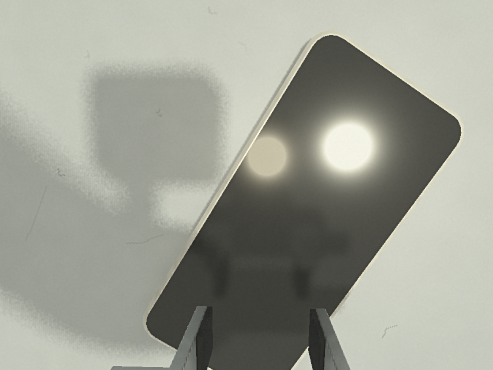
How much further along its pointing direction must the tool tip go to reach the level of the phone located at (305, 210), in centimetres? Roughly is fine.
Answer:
2 cm
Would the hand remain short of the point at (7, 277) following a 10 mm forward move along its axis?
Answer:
Yep
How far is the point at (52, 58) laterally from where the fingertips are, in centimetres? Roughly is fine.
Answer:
Left 8 cm
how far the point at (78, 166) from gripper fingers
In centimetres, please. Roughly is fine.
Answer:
10 cm
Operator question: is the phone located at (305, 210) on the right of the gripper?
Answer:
Yep
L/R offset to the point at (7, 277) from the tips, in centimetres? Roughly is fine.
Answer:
Left 11 cm
